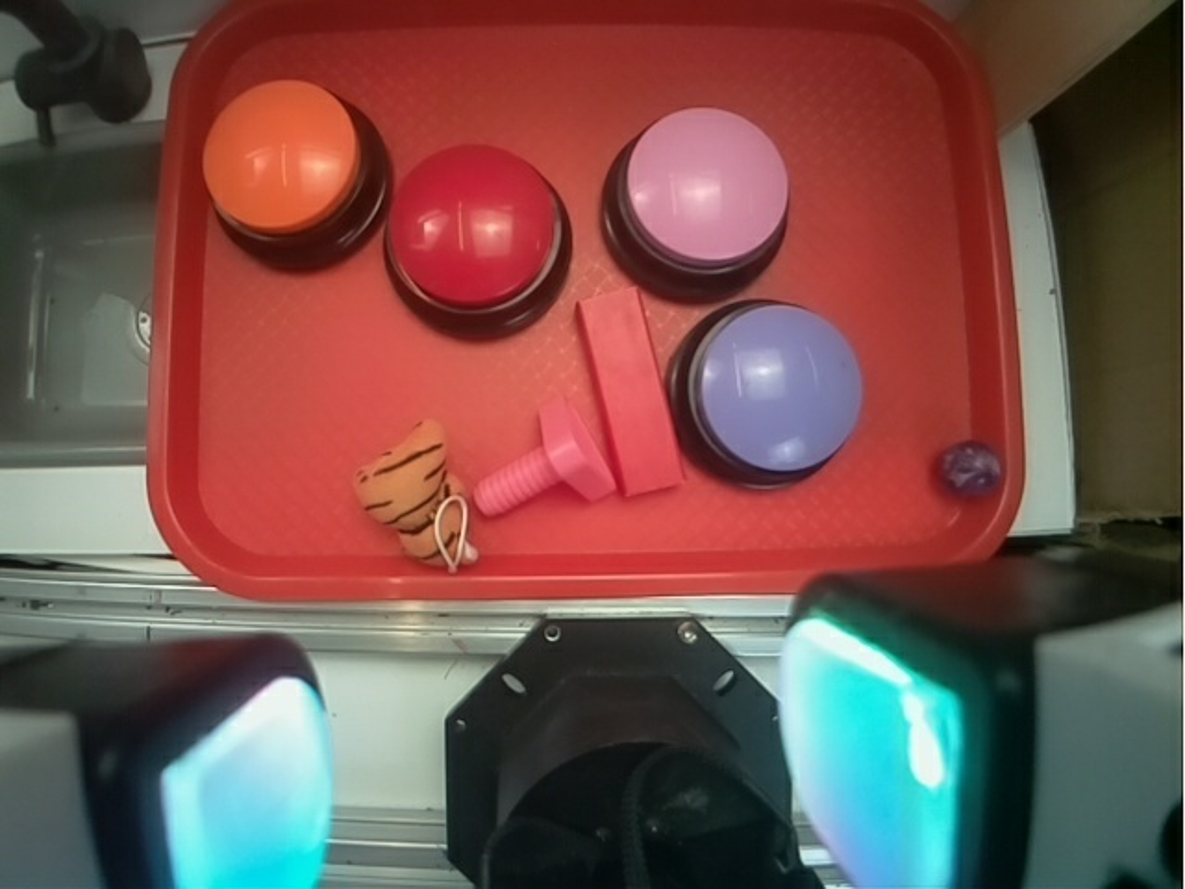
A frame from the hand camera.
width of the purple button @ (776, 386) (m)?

0.076 meters

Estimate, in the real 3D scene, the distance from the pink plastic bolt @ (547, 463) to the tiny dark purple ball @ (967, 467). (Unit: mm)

195 millimeters

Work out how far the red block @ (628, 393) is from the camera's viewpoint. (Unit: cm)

28.3 centimeters

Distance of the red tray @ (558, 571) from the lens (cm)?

28.4 centimeters

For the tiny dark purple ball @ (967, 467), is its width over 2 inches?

no

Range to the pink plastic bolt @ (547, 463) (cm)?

28.2 centimeters

